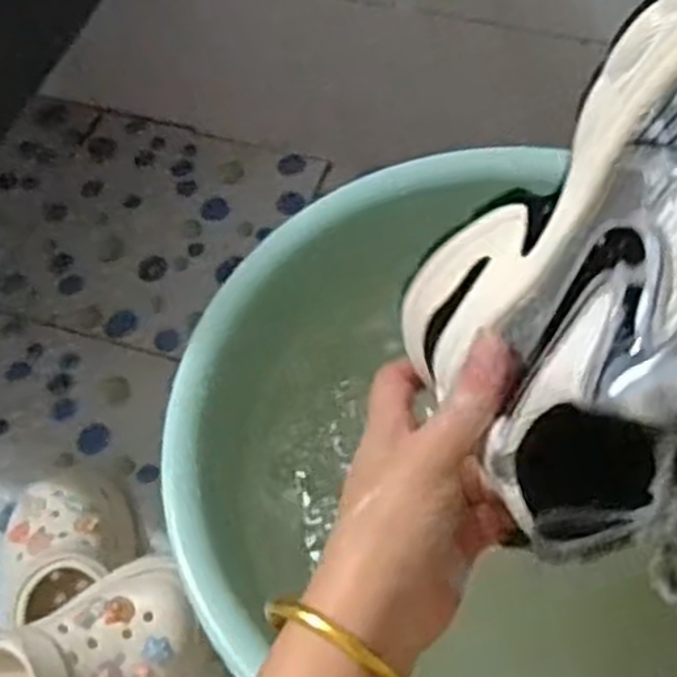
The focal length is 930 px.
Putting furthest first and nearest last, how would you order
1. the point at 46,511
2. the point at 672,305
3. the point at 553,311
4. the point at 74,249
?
1. the point at 74,249
2. the point at 46,511
3. the point at 553,311
4. the point at 672,305

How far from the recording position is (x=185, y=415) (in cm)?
46.3

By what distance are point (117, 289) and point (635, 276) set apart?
2.694 ft

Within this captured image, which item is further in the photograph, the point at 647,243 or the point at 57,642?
the point at 57,642

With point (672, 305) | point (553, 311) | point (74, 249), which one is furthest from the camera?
point (74, 249)

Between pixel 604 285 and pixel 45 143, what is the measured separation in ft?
3.219

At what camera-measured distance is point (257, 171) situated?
1.076 metres

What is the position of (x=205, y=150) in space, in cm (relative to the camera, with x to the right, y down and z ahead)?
(-15.2, -21.9, 109.5)

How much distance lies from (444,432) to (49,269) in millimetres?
810

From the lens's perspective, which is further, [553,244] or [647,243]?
[553,244]

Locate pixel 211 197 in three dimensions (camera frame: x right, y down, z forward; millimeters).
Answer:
(-141, -160, 1070)

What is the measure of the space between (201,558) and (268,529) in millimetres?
68

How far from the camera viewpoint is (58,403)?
3.121 ft

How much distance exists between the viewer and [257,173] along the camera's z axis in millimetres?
1074

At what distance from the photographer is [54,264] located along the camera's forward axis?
1041mm

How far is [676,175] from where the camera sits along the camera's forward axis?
25.9 centimetres

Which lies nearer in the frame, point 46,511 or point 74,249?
point 46,511

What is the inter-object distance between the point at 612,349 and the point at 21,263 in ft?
2.920

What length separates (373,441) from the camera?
35.2cm

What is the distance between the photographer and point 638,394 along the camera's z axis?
10.09 inches

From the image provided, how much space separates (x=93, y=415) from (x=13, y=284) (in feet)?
0.642

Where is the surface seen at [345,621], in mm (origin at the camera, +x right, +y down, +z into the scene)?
(3, 91, 300)

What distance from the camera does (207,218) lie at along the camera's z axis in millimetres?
1068
